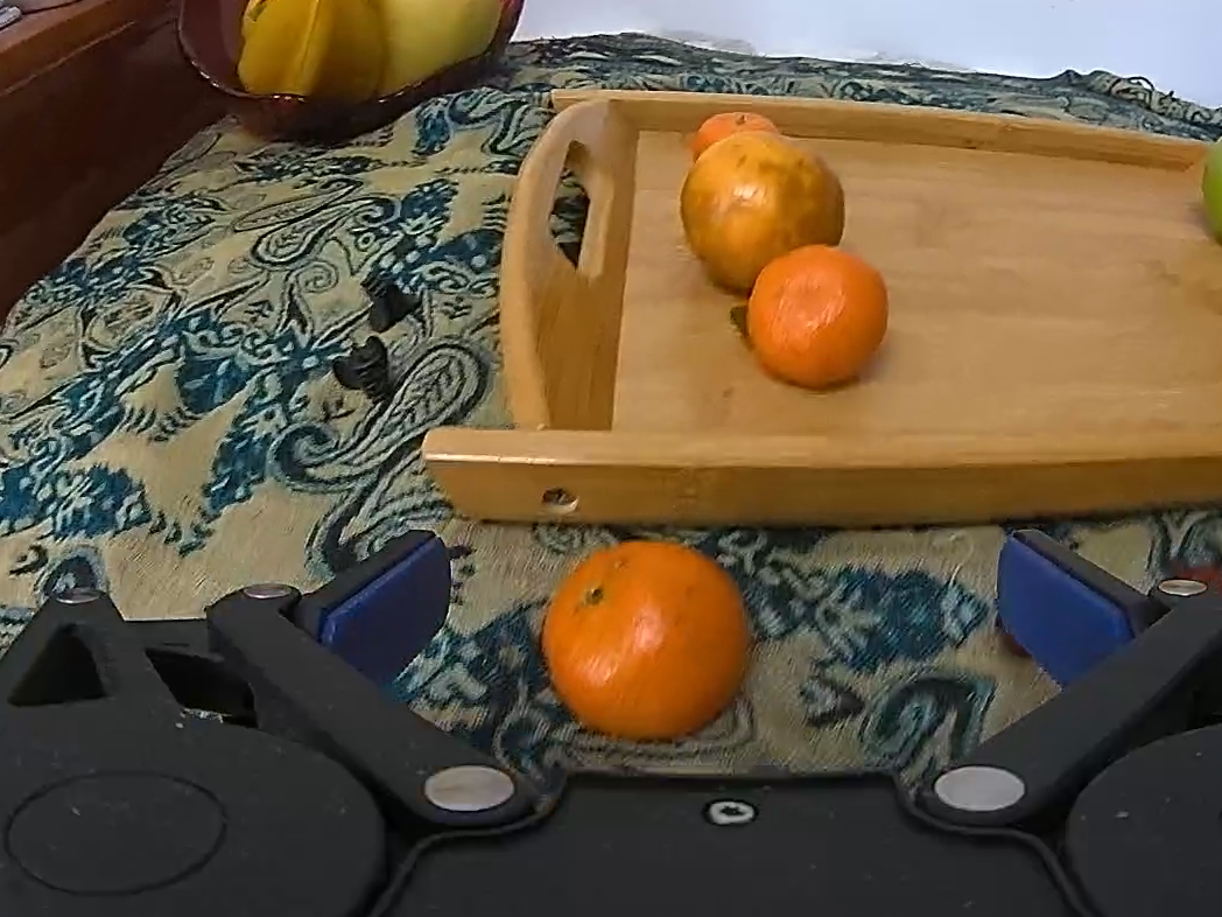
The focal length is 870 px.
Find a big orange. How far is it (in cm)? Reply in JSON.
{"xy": [646, 641], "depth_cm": 15.5}
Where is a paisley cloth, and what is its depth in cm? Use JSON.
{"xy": [153, 435], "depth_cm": 22.1}
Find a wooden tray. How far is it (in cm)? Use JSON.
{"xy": [1073, 356], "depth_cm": 27.4}
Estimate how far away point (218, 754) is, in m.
0.057
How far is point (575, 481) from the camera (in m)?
0.196
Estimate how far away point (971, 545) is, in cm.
21.2
